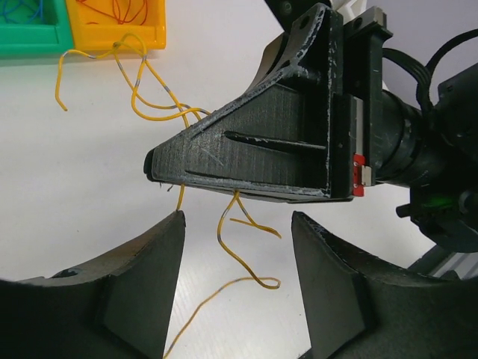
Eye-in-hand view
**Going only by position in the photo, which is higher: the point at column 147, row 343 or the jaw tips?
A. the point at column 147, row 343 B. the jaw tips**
B

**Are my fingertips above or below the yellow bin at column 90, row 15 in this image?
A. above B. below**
B

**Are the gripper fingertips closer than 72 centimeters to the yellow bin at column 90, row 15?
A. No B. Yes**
B

